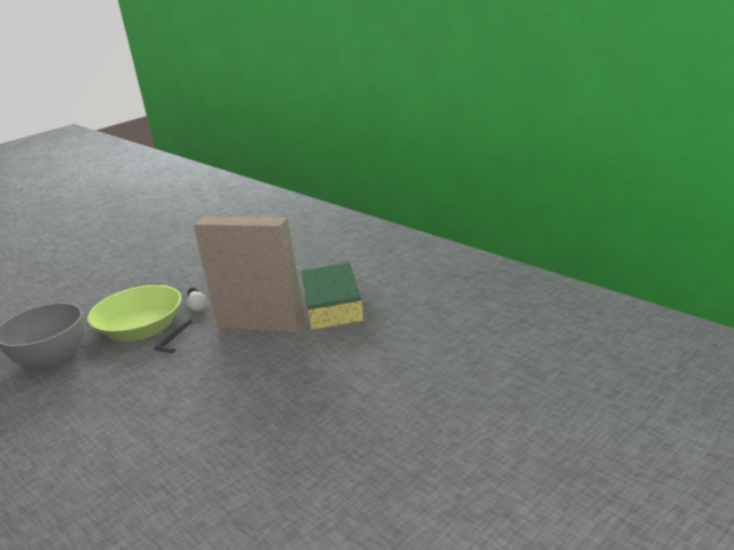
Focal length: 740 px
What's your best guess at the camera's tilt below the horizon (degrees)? Approximately 27 degrees
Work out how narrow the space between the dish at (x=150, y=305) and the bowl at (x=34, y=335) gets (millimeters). Approximately 8 mm
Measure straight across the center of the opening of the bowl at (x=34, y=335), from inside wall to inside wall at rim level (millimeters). Approximately 89 mm
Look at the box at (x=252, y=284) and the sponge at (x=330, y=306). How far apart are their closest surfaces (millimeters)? Approximately 5 mm
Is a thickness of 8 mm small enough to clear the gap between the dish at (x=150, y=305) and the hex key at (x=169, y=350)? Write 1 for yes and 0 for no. 1
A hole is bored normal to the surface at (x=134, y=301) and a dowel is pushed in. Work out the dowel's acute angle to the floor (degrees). Approximately 35 degrees
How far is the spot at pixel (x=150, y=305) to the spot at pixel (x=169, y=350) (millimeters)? Approximately 126 mm
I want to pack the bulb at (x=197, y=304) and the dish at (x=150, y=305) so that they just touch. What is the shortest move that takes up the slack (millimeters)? Approximately 8 mm
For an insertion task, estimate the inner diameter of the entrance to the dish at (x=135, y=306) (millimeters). Approximately 106 mm
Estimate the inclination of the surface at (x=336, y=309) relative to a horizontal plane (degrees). Approximately 89 degrees
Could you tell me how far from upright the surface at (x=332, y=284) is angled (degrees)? Approximately 90 degrees
